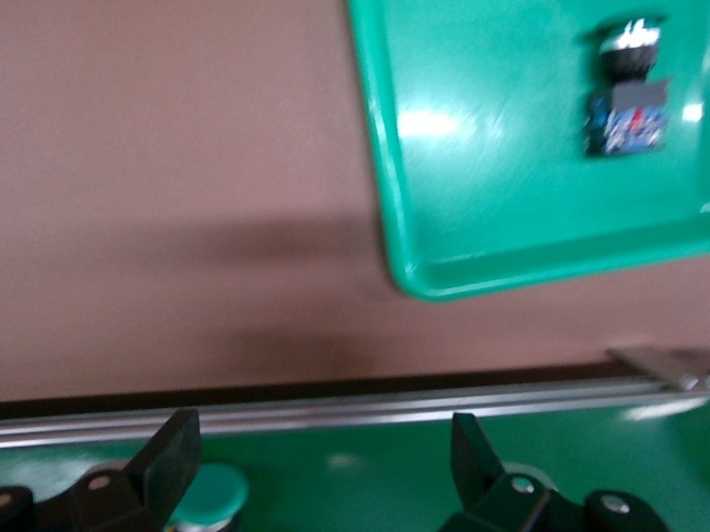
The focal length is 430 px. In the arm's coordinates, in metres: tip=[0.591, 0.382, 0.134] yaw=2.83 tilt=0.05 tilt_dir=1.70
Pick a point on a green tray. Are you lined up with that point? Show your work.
Green tray: pixel (477, 85)
Going straight down, the gripper lands at: (335, 320)
Gap right in the picture ≈ 0.095 m
Gap up in the picture ≈ 0.153 m
Picture right, in the arm's axes = (cos(yaw), sin(yaw)) = (cos(2.83), sin(2.83)) = (-0.952, 0.307)
Picture up, in the arm's axes = (-sin(yaw), cos(yaw)) = (-0.307, -0.952)
Move = gap right × picture right + gap up × picture up = 0.095 × (-0.952, 0.307) + 0.153 × (-0.307, -0.952) = (-0.137, -0.116) m
New position = tip + move = (0.591, 0.382) + (-0.137, -0.116) = (0.454, 0.266) m
Distance to move = √((-0.137)² + (-0.116)²) = 0.180 m
Lined up (within 0.02 m)? 0.180 ≥ 0.02, so no
